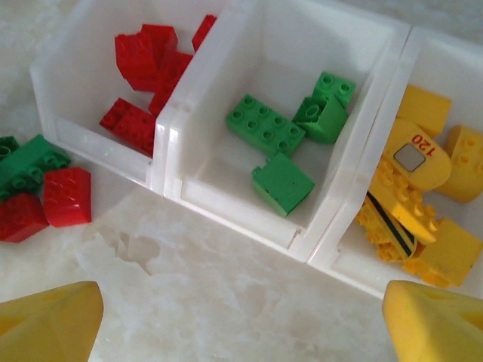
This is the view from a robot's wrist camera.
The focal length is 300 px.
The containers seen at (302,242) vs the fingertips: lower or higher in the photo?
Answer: Higher
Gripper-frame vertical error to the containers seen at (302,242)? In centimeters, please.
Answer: Down 5.4 cm
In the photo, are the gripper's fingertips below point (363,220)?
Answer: Yes
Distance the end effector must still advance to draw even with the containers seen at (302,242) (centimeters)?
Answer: 9.9 cm
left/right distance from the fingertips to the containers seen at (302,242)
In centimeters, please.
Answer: Right 4.2 cm
